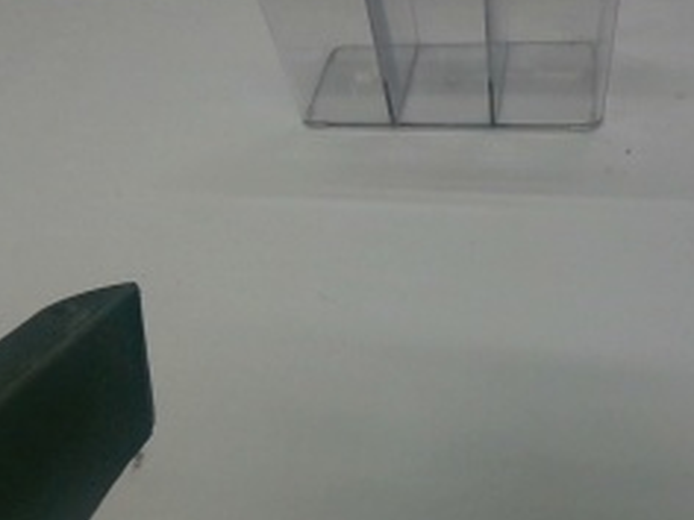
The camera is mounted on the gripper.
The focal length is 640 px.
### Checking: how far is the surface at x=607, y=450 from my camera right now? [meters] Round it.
Approximately 0.17m

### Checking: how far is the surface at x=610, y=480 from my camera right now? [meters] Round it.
Approximately 0.17m

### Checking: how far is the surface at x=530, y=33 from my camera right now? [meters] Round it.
Approximately 0.23m

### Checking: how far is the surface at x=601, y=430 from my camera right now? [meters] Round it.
Approximately 0.18m

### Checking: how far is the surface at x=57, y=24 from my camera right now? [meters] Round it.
Approximately 0.40m

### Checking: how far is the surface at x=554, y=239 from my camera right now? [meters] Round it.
Approximately 0.22m

